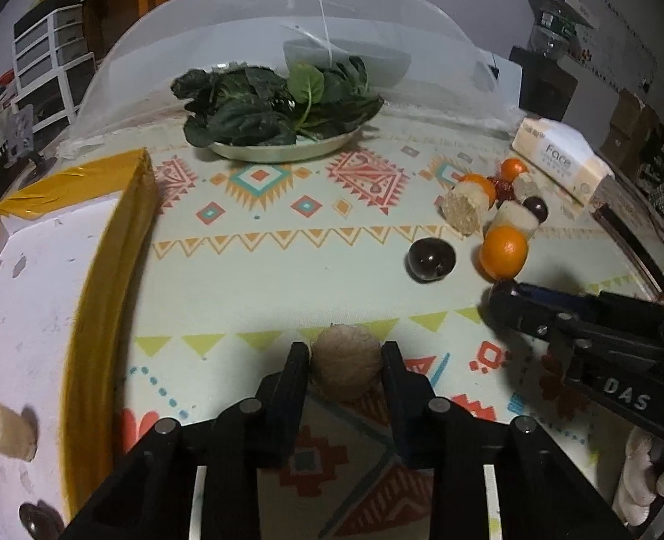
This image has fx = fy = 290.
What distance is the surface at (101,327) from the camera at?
4.1in.
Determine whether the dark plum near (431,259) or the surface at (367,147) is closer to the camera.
The dark plum near (431,259).
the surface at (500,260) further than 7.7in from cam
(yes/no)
No.
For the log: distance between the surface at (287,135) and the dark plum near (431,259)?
6.2in.
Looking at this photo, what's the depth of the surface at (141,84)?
11.3in.
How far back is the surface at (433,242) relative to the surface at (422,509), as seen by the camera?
2.7in.
